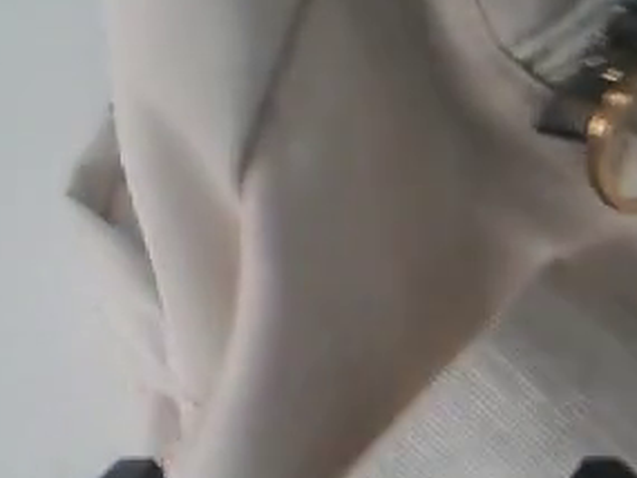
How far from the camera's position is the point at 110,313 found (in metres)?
0.288

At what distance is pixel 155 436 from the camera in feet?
0.916

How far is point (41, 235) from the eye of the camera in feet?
0.958

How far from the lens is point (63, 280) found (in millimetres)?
289

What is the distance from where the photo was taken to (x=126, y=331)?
0.287 metres

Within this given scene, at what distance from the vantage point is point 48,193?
11.62 inches
